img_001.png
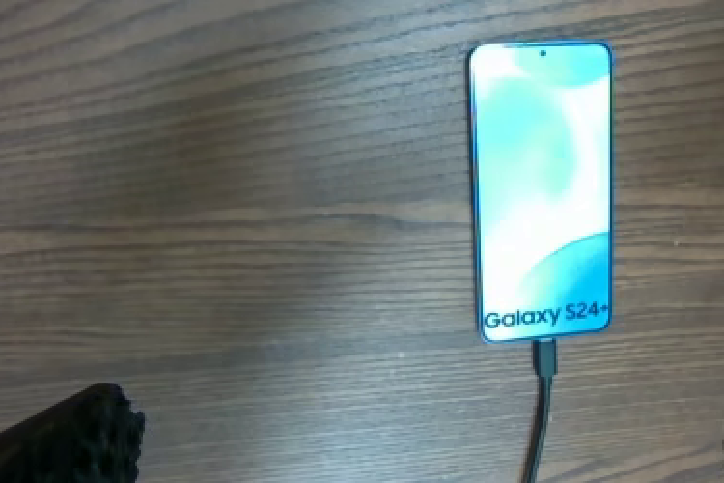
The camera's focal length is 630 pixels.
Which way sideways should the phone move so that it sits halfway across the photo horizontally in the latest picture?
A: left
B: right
A
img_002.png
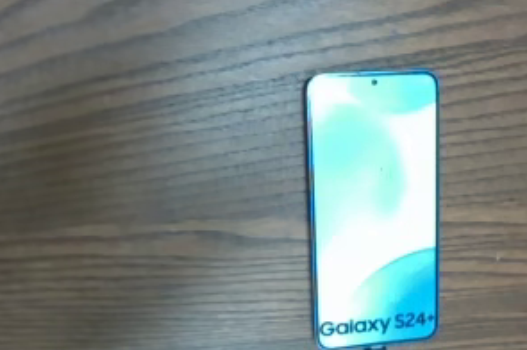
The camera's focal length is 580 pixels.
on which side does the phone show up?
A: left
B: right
B
